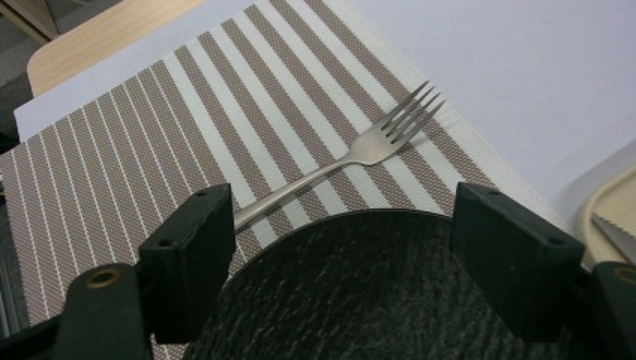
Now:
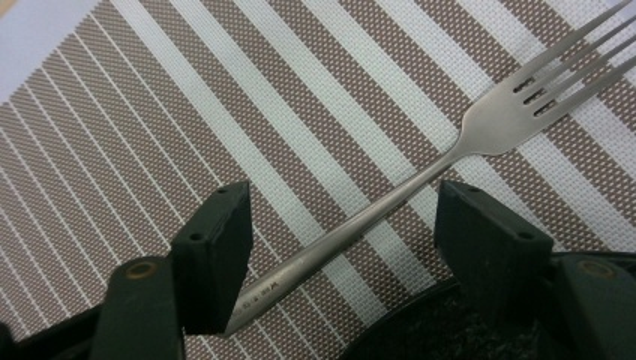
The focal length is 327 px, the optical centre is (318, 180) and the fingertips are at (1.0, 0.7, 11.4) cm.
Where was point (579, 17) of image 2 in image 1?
[412, 86]
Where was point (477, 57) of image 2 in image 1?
[363, 108]
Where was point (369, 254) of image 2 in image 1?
[283, 219]
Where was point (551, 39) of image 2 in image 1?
[400, 99]
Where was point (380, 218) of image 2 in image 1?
[292, 195]
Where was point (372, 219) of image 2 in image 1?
[287, 195]
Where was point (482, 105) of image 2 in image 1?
[364, 136]
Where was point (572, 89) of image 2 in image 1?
[410, 126]
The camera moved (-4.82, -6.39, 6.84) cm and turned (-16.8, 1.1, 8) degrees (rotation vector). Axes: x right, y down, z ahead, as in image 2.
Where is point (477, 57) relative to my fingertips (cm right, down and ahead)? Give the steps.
In image 1: (363, 108)
Lens distortion: small
Corrected for the turn = (363, 108) rotated by (16.8, -1.1, -8) degrees = (343, -8)
Parallax in x = 343 - 477 = -134 px
Pixels from centre = 343 - 318 = 25 px
Depth = (focal length × move right - pixels from centre × move ahead) / parallax = (327 × (-4.82) - 25 × 6.84) / (-134) = (-1576.14 - 171) / (-134) = -1747.14 / (-134) = 13.0 cm
Right of the camera = (x - centre x) × depth / focal length = (477 - 318) × 13.0 / 327 = 6.3 cm
Down from the camera = (y - centre y) × depth / focal length = (57 - 180) × 13.0 / 327 = -4.9 cm
Offset = (right, down, depth) - fingertips = (6.3, -4.9, 13.0) - (1.0, 0.7, 11.4) = (5.3, -5.6, 1.6) cm
Between the fingers? no
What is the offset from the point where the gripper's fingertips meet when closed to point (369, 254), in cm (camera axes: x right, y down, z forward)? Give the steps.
In image 1: (283, 219)
Lens distortion: small
Corrected for the turn = (283, 219) rotated by (16.8, -1.1, -8) degrees = (275, 128)
Parallax in y = 128 - 254 = -126 px
Pixels from centre = 128 - 180 = -52 px
Depth = (focal length × move down - pixels from centre × move ahead) / parallax = (327 × (-6.39) - (-52) × 6.84) / (-126) = (-2089.53 - (-355.68)) / (-126) = -1733.85 / (-126) = 13.8 cm
Right of the camera = (x - centre x) × depth / focal length = (369 - 318) × 13.8 / 327 = 2.2 cm
Down from the camera = (y - centre y) × depth / focal length = (254 - 180) × 13.8 / 327 = 3.1 cm
Offset = (right, down, depth) - fingertips = (2.2, 3.1, 13.8) - (1.0, 0.7, 11.4) = (1.2, 2.4, 2.4) cm
Between the fingers? no
